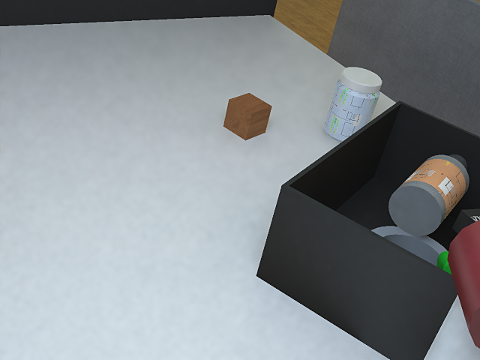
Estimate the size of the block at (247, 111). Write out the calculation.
Physical size ≈ 6.7 cm
Endpoints: (241, 137), (252, 94)
Size in the image = √((252 - 241)² + (137 - 94)²) = 44 px
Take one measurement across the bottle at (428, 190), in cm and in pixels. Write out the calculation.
Physical size ≈ 5.9 cm
Endpoints: (412, 173), (450, 212)
Size in the image = √((450 - 412)² + (212 - 173)²) = 54 px
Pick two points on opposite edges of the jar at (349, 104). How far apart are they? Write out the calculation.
Physical size ≈ 6.4 cm
Endpoints: (332, 98), (373, 112)
Size in the image = √((373 - 332)² + (112 - 98)²) = 43 px
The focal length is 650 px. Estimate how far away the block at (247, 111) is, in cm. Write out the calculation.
Distance from the camera = focal length × physical size / size in the image = 650 × 6.7 / 44 = 99.0 cm
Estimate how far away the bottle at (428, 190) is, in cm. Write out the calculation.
Distance from the camera = focal length × physical size / size in the image = 650 × 5.9 / 54 = 71.0 cm
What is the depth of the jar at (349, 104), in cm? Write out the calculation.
Distance from the camera = focal length × physical size / size in the image = 650 × 6.4 / 43 = 96.7 cm
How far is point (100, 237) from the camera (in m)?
0.70
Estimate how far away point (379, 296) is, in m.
0.62
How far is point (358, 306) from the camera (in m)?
0.64
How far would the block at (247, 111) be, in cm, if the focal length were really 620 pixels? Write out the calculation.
Distance from the camera = focal length × physical size / size in the image = 620 × 6.7 / 44 = 94.4 cm
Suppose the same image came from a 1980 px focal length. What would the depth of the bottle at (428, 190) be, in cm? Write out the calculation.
Distance from the camera = focal length × physical size / size in the image = 1980 × 5.9 / 54 = 216.3 cm
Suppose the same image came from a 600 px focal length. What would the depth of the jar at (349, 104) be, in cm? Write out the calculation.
Distance from the camera = focal length × physical size / size in the image = 600 × 6.4 / 43 = 89.3 cm
